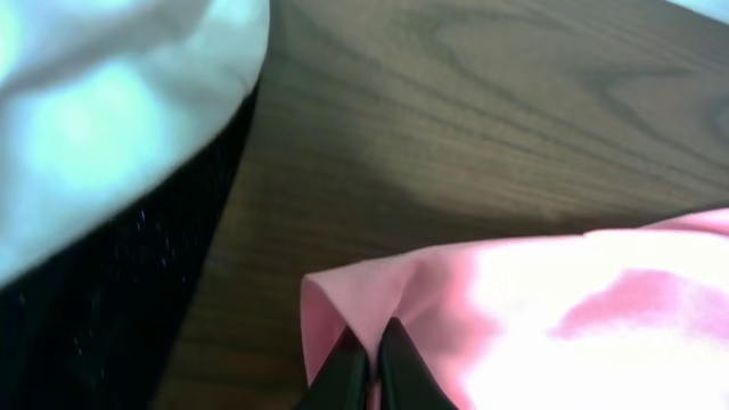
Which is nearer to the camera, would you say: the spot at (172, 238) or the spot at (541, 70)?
The spot at (172, 238) is in front.

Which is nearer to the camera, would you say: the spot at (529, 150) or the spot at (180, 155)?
The spot at (180, 155) is in front.

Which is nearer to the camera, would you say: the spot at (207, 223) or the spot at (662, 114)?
The spot at (207, 223) is in front.

